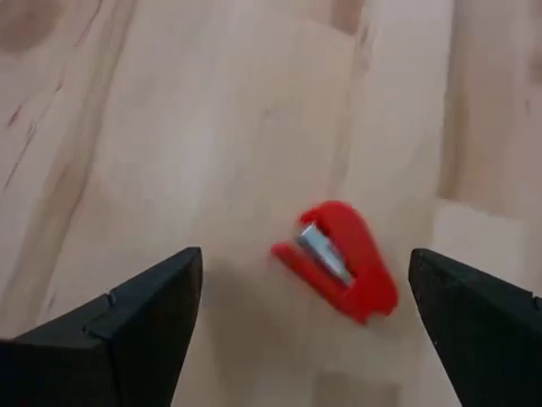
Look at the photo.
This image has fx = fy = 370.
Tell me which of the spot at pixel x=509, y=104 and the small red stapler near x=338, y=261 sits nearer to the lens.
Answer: The small red stapler near x=338, y=261 is nearer.
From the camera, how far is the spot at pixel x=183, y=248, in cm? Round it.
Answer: Its depth is about 12 cm.
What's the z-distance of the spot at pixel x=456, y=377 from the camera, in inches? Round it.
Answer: Somewhere near 3 in.
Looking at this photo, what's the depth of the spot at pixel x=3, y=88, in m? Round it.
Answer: The depth is 0.11 m.
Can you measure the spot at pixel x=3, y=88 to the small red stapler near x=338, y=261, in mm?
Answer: Just about 115 mm.
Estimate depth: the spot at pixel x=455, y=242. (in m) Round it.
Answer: Around 0.14 m.
